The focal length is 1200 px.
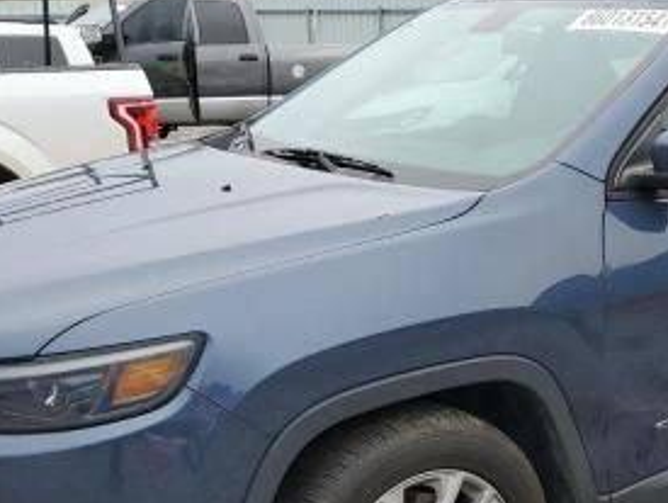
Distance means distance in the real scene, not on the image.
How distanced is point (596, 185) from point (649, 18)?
653 millimetres

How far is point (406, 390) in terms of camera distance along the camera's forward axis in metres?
2.57

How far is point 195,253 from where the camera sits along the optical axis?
8.51 feet

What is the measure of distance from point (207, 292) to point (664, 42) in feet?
4.73

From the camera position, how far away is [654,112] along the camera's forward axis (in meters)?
3.00

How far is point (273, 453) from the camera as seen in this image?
2.42 metres

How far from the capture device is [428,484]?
8.76 feet

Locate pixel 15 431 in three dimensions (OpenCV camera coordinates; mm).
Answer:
(-604, 346, 2363)

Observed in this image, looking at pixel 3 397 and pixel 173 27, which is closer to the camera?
pixel 3 397

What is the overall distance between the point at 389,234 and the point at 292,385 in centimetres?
44

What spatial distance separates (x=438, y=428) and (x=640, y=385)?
586 millimetres

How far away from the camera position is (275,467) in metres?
2.43

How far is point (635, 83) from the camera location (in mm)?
3045

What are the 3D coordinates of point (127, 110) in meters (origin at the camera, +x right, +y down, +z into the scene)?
(-1.06, -0.72, 6.54)

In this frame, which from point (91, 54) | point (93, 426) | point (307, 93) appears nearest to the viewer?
point (93, 426)

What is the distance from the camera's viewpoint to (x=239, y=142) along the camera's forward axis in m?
3.76

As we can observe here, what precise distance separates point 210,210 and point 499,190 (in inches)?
26.8

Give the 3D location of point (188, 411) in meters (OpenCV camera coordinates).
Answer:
(-0.28, 0.31, 2.35)

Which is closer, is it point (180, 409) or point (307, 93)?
point (180, 409)

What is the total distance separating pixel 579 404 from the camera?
9.20 feet

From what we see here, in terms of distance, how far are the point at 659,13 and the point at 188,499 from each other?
185 centimetres

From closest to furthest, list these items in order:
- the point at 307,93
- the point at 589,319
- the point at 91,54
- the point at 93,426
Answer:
1. the point at 93,426
2. the point at 589,319
3. the point at 307,93
4. the point at 91,54
